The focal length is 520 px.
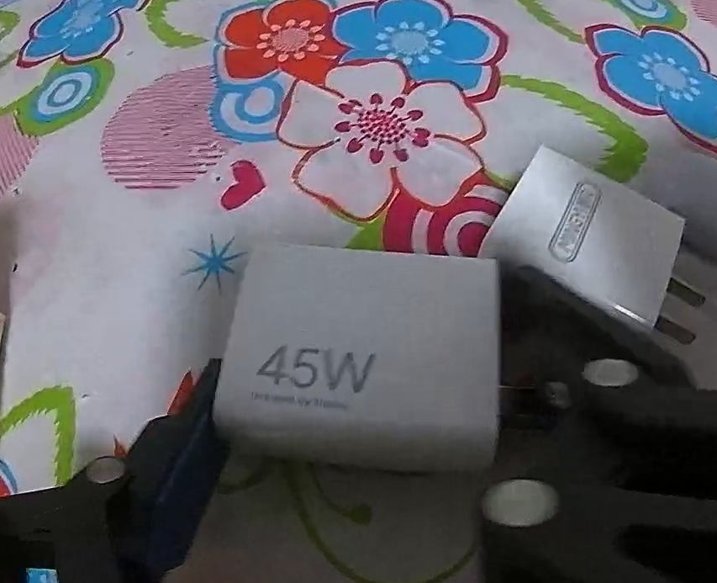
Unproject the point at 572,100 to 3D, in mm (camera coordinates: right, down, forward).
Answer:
(79, -69, 169)

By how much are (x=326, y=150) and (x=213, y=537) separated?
0.388ft

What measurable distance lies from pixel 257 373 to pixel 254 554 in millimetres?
45

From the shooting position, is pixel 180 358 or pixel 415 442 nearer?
pixel 415 442

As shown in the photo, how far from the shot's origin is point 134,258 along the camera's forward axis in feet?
0.476

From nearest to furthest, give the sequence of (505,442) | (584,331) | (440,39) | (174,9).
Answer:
1. (584,331)
2. (505,442)
3. (440,39)
4. (174,9)

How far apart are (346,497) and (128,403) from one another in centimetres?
6.1

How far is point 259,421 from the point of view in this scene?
0.097m

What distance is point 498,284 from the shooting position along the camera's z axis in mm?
109

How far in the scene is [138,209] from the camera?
15.4cm

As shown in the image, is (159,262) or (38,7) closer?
(159,262)

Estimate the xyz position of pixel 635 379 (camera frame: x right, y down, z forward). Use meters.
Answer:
(0.042, 0.014, 0.070)

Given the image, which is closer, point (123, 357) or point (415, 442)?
point (415, 442)

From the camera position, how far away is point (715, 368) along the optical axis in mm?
120

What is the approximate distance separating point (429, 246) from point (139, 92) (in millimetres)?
131

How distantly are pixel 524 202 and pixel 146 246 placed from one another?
108 mm

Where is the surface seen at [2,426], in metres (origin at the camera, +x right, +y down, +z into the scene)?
(-0.103, 0.042, 0.121)

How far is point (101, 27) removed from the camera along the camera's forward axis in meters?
0.210

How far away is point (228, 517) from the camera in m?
0.112

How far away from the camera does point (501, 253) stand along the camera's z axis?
11.4cm

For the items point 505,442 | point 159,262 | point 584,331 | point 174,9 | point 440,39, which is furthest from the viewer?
point 174,9

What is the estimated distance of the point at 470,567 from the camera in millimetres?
104

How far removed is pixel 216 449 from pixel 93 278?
0.255 feet
